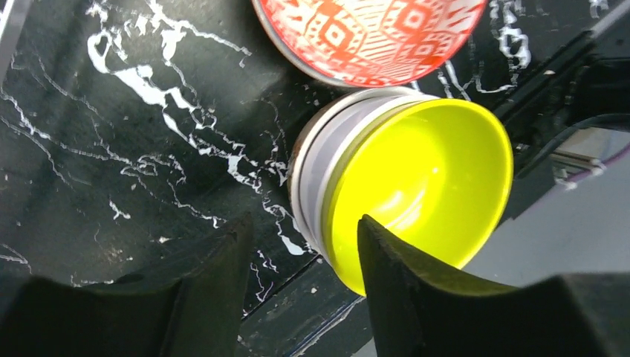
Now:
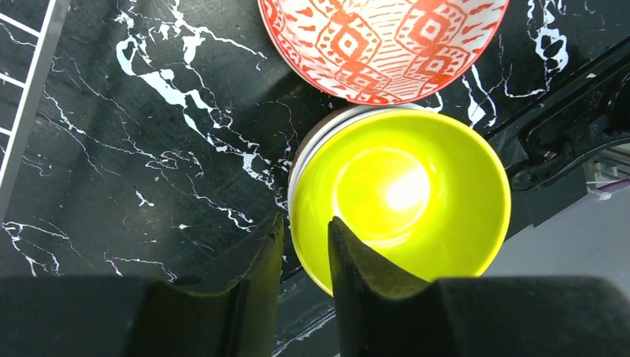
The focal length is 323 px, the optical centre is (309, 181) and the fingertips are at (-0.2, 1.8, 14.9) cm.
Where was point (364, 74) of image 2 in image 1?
[354, 63]
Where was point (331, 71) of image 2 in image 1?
[323, 58]
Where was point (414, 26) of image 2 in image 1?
[397, 17]
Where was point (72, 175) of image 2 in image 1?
[33, 187]
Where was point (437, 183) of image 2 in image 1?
[440, 170]
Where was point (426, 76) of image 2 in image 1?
[416, 59]
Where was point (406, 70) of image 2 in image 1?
[395, 57]
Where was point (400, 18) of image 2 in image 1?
[383, 10]
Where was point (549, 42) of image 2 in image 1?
[511, 40]
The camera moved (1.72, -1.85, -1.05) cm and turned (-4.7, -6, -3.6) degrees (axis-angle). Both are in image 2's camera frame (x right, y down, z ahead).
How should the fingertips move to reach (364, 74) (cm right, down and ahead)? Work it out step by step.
In image 1: (354, 63)
Lens distortion: small
With the camera's turn undone = (354, 63) rotated by (4.7, 6, 3.6) degrees = (400, 33)
Parallax in y = 33 - 74 = -41 px
Pixels from centre = 33 - 181 = -148 px
Depth = (focal length * move down - pixels from centre * move ahead) / parallax = (323 * (-1.85) - (-148) * (-1.05)) / (-41) = (-597.55 - 155.4) / (-41) = -752.95 / (-41) = 18.4 cm
Right of the camera = (x - centre x) * depth / focal length = (364 - 309) * 18.4 / 323 = 3.1 cm
Down from the camera = (y - centre y) * depth / focal length = (74 - 181) * 18.4 / 323 = -6.1 cm
From the fingertips = (right, down, depth) - fingertips = (3.1, -6.1, 18.4) - (-0.2, 1.8, 14.9) = (3.3, -7.9, 3.5) cm
Between the fingers? no
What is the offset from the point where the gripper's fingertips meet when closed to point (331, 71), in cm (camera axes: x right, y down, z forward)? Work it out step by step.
In image 1: (323, 58)
Lens distortion: small
With the camera's turn undone = (323, 58) rotated by (4.7, 6, 3.6) degrees = (367, 27)
Parallax in y = 27 - 71 = -44 px
Pixels from centre = 27 - 181 = -154 px
Depth = (focal length * move down - pixels from centre * move ahead) / parallax = (323 * (-1.85) - (-154) * (-1.05)) / (-44) = (-597.55 - 161.7) / (-44) = -759.25 / (-44) = 17.3 cm
Right of the camera = (x - centre x) * depth / focal length = (331 - 309) * 17.3 / 323 = 1.2 cm
Down from the camera = (y - centre y) * depth / focal length = (71 - 181) * 17.3 / 323 = -5.9 cm
From the fingertips = (right, down, depth) - fingertips = (1.2, -5.9, 17.3) - (-0.2, 1.8, 14.9) = (1.4, -7.7, 2.4) cm
Between the fingers? no
